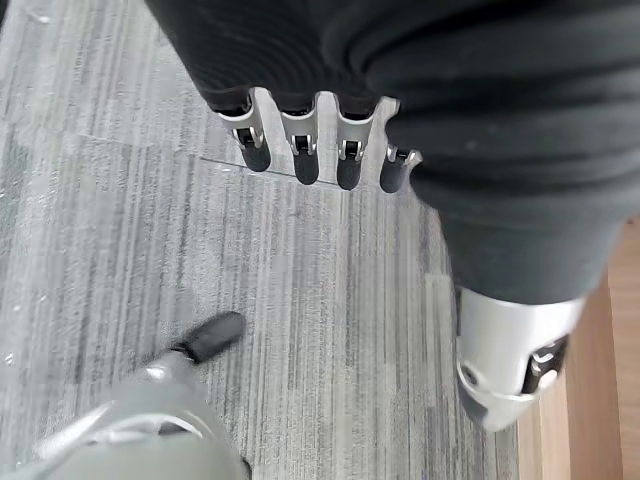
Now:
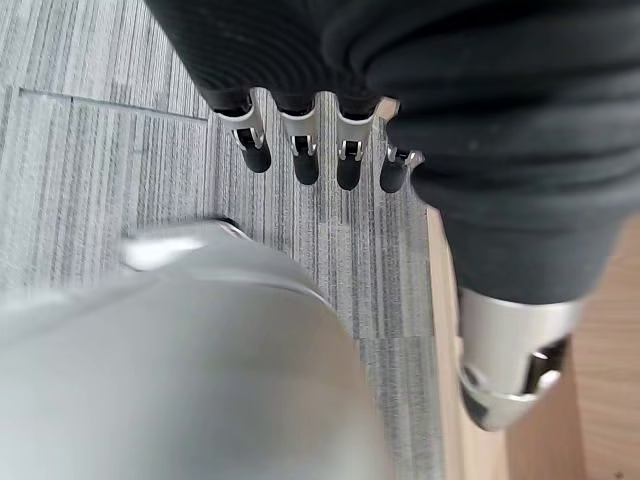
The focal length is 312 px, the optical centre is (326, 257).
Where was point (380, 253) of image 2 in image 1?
hidden
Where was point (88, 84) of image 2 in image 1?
hidden
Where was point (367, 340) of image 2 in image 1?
hidden
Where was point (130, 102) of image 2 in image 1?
[286, 170]
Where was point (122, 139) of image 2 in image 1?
[280, 203]
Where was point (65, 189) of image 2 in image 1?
[239, 248]
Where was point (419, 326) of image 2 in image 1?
hidden
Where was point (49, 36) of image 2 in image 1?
hidden
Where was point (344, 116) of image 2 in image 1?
on the gripper
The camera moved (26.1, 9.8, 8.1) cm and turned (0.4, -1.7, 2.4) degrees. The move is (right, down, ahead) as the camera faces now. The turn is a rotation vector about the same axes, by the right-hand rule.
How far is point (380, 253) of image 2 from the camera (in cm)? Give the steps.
Match in image 1: hidden, so can't triangulate
Depth ≈ 63.2 cm
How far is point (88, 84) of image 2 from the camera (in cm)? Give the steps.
Match in image 1: hidden, so can't triangulate
Depth ≈ 51.1 cm
